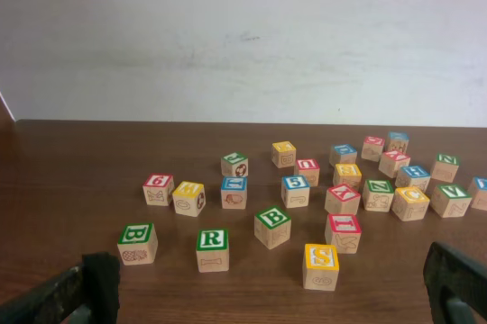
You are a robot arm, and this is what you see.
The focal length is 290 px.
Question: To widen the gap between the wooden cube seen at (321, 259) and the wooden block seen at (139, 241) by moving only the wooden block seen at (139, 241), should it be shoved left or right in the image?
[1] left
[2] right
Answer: [1]

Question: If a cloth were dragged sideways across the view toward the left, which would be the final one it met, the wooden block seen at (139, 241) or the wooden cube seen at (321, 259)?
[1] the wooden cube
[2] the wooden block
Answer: [2]

